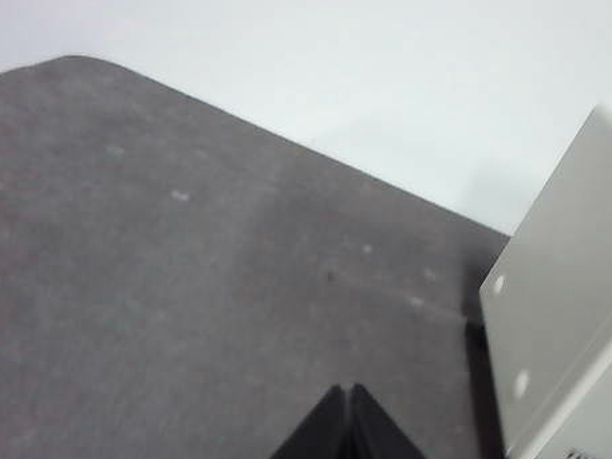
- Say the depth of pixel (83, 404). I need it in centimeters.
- Depth: 30.5 centimeters.
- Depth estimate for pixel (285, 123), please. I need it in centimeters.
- 75.1 centimeters.
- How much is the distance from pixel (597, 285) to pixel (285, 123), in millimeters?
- They're about 496 millimeters apart.
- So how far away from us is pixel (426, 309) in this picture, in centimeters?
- 51.4 centimeters, roughly.
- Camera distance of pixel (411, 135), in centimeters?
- That's 73.3 centimeters.
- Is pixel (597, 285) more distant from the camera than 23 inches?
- No
